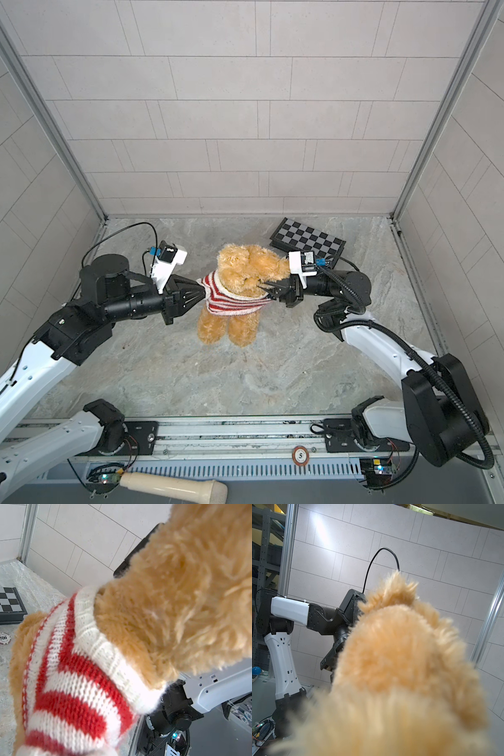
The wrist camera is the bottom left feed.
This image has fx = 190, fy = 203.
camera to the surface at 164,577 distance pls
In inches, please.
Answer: approximately 3.5 in
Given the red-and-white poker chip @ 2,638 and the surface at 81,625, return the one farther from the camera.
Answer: the red-and-white poker chip @ 2,638
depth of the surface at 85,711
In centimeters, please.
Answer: approximately 7.4 cm
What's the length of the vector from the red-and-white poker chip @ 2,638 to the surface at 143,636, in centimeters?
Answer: approximately 50.5 cm
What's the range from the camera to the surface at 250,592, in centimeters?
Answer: approximately 8.2 cm
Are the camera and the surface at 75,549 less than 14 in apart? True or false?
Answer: false
